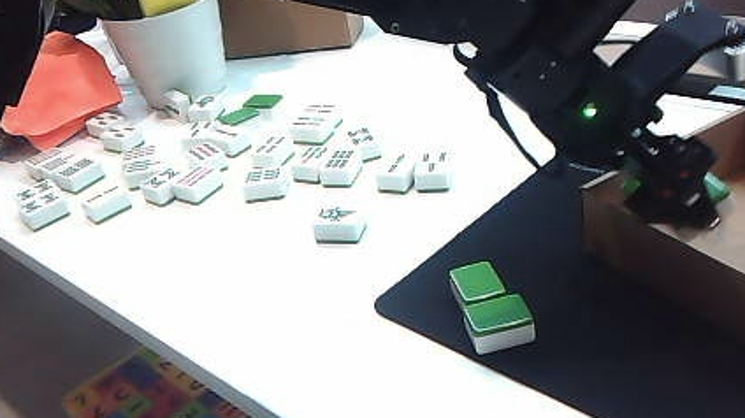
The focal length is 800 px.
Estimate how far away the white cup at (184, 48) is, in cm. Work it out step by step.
Actual size ≈ 13.3 cm
Edge pixels: (125, 65), (221, 38)
Size in the image = sqrt((221 - 125)^2 + (65 - 38)^2) = 100 px
Depth = focal length * actual size / size in the image = 800 * 13.3 / 100 = 106.4 cm
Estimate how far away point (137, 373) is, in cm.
152.1
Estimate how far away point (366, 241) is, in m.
0.732
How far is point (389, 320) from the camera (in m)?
0.631
